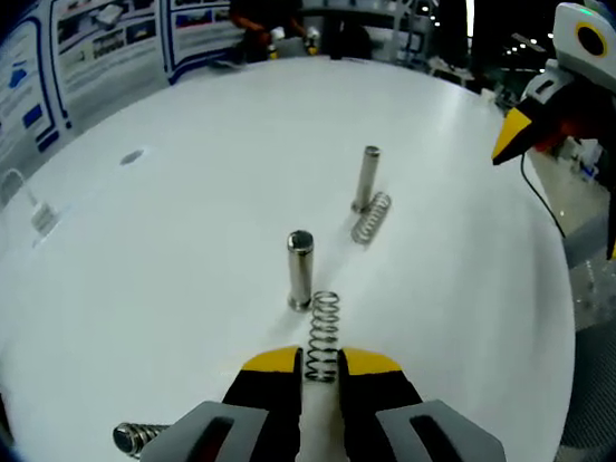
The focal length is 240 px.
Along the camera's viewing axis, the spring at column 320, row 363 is 0.12 meters out.
